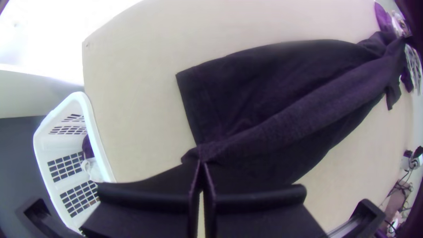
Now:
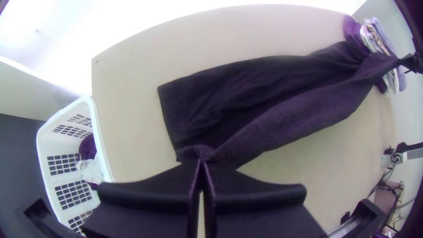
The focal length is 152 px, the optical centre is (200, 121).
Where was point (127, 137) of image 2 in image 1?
[135, 147]
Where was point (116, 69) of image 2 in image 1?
[113, 51]
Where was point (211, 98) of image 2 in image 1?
[260, 93]
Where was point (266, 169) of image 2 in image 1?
[313, 182]
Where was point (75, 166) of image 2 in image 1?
[79, 166]
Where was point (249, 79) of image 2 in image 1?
[306, 68]
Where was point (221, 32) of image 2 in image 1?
out of view
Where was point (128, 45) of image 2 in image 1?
[128, 18]
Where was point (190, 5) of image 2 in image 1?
out of view
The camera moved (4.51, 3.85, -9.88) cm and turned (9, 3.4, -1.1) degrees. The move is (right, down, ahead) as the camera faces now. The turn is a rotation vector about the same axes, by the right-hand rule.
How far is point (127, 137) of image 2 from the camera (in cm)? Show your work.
Match in image 1: (135, 147)
Lens distortion: too large to triangulate
Depth ≈ 30.9 cm
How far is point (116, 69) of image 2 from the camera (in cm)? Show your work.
Match in image 1: (113, 51)
Lens distortion: too large to triangulate
Depth ≈ 32.9 cm
